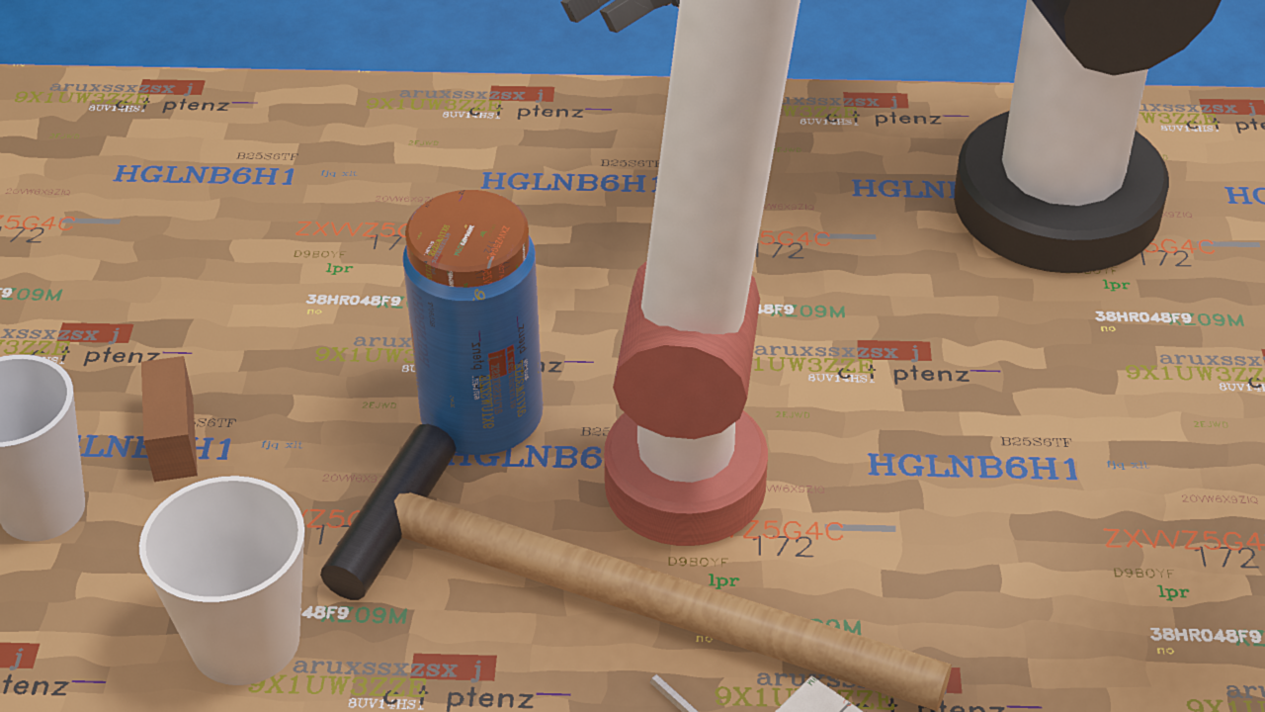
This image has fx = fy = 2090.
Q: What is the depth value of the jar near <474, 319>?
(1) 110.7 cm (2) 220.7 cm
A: 1
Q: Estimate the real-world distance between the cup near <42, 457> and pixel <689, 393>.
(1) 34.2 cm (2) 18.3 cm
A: 1
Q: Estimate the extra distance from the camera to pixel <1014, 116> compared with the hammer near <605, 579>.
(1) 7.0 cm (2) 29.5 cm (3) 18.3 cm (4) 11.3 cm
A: 3
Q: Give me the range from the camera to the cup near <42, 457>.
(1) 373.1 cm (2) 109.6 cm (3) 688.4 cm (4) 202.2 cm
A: 2
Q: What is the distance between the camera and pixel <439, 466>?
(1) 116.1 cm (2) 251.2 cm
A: 1
